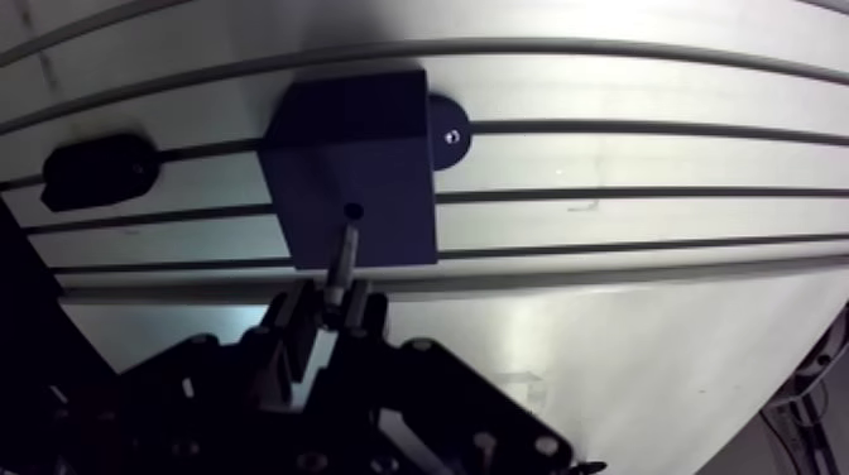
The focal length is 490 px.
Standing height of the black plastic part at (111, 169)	3.1 centimetres
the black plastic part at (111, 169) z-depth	26.6 centimetres
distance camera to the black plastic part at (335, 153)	20.0 centimetres
